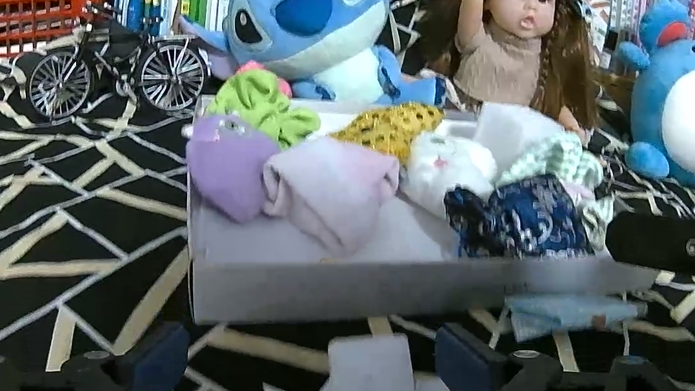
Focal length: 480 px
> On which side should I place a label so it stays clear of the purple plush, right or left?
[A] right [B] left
[A] right
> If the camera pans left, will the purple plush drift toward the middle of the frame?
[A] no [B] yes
[B] yes
